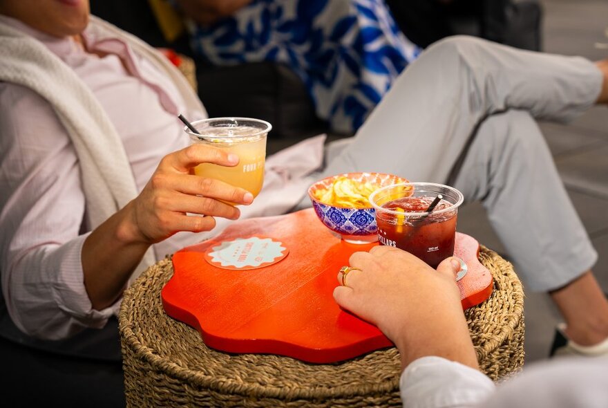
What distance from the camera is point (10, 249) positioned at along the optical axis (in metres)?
1.19

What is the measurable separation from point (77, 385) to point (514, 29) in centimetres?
305

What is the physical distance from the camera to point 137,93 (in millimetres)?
1560

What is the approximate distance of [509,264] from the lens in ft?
3.49

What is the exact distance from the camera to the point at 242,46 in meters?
2.77

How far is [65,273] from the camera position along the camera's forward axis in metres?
1.13

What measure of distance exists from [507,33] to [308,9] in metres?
1.39

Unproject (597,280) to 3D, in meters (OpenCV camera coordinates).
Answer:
(0.88, 0.23, 2.01)

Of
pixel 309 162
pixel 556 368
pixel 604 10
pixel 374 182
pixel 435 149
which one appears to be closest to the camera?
pixel 556 368

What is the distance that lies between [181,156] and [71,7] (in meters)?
0.60

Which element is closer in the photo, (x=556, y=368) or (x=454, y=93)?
(x=556, y=368)

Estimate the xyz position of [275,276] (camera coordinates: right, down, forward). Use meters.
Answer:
(-0.04, 0.11, 1.01)

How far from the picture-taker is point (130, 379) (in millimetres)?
934

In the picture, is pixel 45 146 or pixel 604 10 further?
pixel 604 10

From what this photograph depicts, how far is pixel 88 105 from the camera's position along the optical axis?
1.38 metres

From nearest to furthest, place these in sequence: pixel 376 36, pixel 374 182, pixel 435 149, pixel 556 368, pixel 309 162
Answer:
1. pixel 556 368
2. pixel 374 182
3. pixel 435 149
4. pixel 309 162
5. pixel 376 36

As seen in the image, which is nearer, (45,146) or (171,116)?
(45,146)

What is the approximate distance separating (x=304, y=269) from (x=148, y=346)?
269 millimetres

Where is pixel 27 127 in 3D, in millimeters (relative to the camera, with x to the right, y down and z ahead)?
(-524, -145, 1272)

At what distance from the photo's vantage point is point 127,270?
3.70 feet

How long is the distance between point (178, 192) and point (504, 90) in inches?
31.4

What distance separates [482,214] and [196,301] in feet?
6.05

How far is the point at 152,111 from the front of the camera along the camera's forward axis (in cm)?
155
